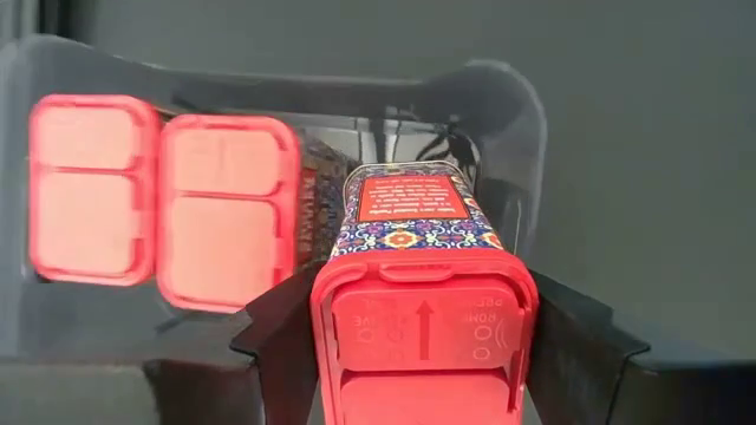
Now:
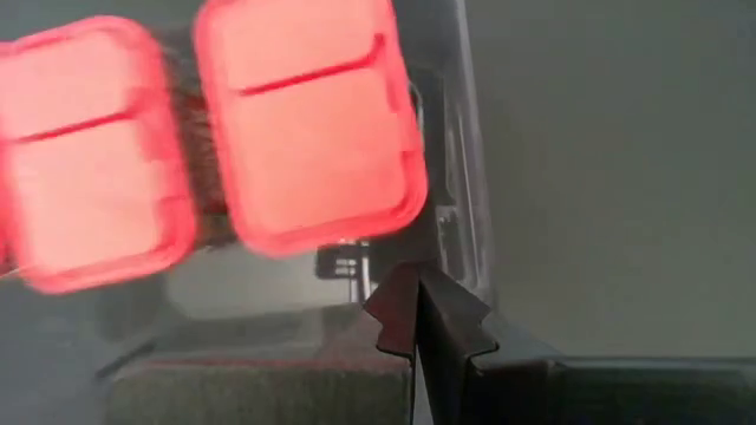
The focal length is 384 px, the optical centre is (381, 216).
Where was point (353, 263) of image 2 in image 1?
hidden
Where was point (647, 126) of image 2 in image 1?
[684, 220]
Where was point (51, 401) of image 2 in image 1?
[120, 344]
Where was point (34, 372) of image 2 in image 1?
[110, 316]
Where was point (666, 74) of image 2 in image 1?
[711, 179]
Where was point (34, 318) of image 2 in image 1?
hidden
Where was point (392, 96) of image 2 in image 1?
moved
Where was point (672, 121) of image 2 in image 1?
[707, 220]
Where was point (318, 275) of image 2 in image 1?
hidden
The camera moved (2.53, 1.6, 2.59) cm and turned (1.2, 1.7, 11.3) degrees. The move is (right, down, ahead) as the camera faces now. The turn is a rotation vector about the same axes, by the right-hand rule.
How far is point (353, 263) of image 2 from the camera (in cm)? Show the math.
Match in image 1: hidden, so can't triangulate
Estimated depth ≈ 17.8 cm
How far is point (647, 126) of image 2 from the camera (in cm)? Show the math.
Match in image 1: (684, 220)
Lens distortion: small
With the camera's turn undone = (684, 220) rotated by (-1.2, -1.7, -11.3) degrees = (662, 171)
Disparity in y = 171 − 126 = 45 px
Pixels from centre = 171 − 216 = -45 px
Depth = (focal length × move down − pixels from centre × move ahead) ÷ disparity = (384 × 1.6 − (-45) × 2.59) ÷ 45 = (614.4 − (-116.55)) ÷ 45 = 730.95 ÷ 45 = 16.2 cm
